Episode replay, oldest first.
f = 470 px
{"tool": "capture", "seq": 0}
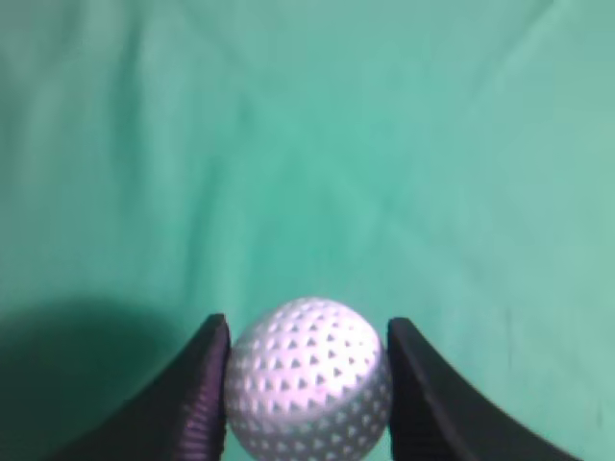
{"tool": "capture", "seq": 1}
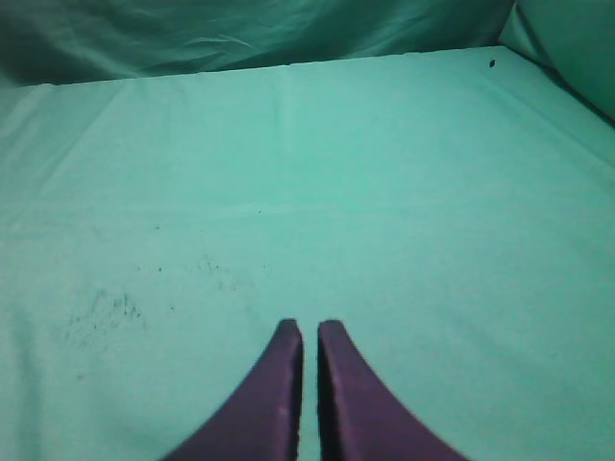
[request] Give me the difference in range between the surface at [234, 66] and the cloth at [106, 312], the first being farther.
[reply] about 38.1 centimeters
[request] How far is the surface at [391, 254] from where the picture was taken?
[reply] about 33.3 centimeters
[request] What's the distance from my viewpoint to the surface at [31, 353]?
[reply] about 29.6 centimeters
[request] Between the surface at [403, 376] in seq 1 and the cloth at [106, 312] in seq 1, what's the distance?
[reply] about 19.8 centimeters
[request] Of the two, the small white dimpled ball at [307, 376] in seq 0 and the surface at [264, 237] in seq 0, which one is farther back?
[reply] the surface at [264, 237] in seq 0
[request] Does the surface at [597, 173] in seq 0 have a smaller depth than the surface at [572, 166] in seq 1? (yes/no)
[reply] yes
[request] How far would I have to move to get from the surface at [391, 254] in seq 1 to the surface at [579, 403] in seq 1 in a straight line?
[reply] about 14.0 centimeters
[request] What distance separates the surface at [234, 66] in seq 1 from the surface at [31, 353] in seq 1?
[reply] about 50.8 centimeters
